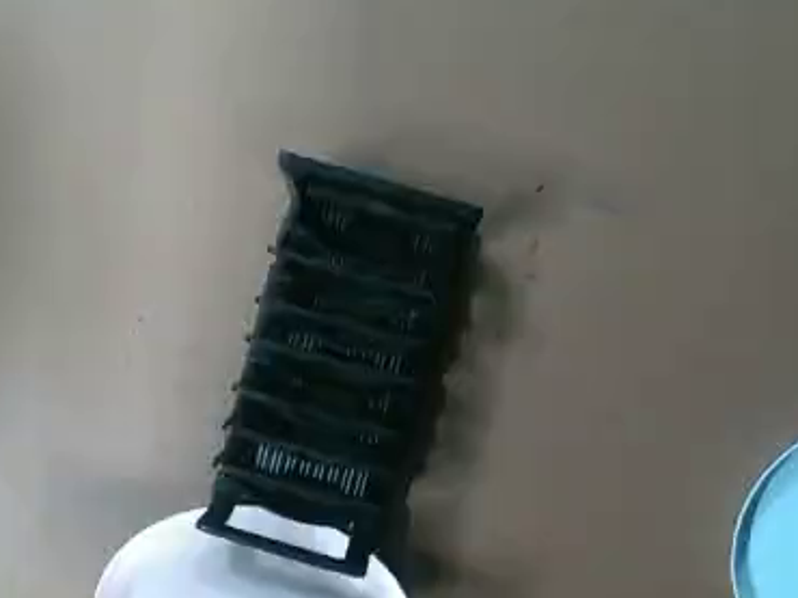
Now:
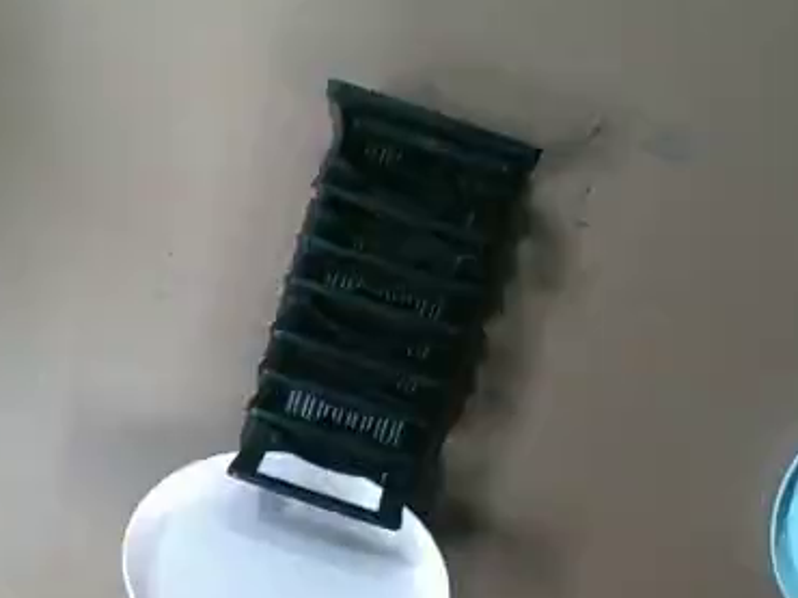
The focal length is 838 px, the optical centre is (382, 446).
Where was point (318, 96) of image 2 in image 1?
[271, 167]
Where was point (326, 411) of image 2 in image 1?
[293, 464]
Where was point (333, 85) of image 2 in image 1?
[284, 156]
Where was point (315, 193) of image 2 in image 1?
[274, 258]
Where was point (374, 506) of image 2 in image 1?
[340, 554]
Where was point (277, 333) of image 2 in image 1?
[242, 393]
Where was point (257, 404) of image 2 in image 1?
[224, 461]
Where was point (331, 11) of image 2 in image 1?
[284, 90]
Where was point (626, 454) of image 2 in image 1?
[585, 496]
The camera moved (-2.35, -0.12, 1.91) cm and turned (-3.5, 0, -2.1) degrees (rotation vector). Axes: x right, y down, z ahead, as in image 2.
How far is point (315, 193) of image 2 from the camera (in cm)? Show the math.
Same point in image 1: (274, 258)
Lens distortion: small
Corrected for the turn = (274, 258) rotated by (3.5, 0, 2.1) degrees = (280, 200)
Disparity in x = 280 - 315 = -35 px
Pixels from centre = 280 - 382 = -102 px
Depth = (focal length · move right - pixels from centre · move ahead) / disparity = (838 · (-2.35) - (-102) · 1.91) / (-35) = (-1969.3 - (-194.82)) / (-35) = -1774.48 / (-35) = 50.7 cm
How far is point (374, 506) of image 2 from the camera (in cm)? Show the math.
Same point in image 1: (340, 554)
Lens distortion: small
Corrected for the turn = (340, 554) rotated by (3.5, 0, 2.1) degrees = (337, 501)
Disparity in x = 337 - 374 = -37 px
Pixels from centre = 337 - 382 = -45 px
Depth = (focal length · move right - pixels from centre · move ahead) / disparity = (838 · (-2.35) - (-45) · 1.91) / (-37) = (-1969.3 - (-85.95)) / (-37) = -1883.35 / (-37) = 50.9 cm
